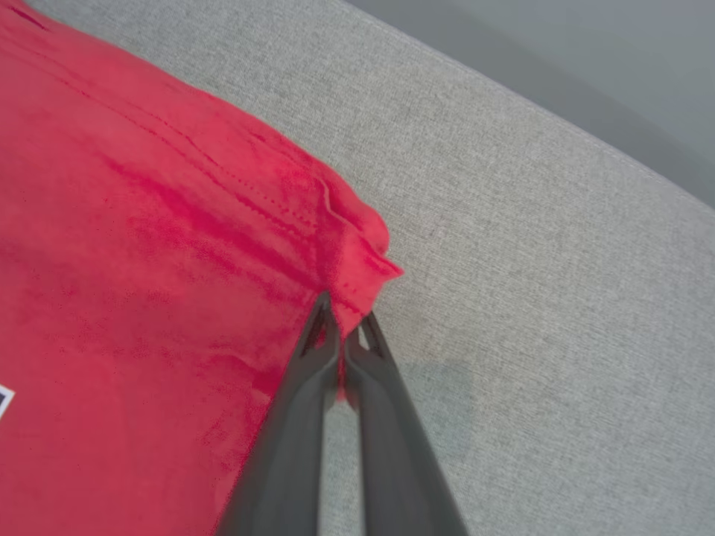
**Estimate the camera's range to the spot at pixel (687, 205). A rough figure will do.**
20 cm.

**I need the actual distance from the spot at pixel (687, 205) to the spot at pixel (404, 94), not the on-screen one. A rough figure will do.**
16 cm.

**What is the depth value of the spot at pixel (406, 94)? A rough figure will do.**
17 cm.

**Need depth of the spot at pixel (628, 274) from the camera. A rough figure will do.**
19 cm.

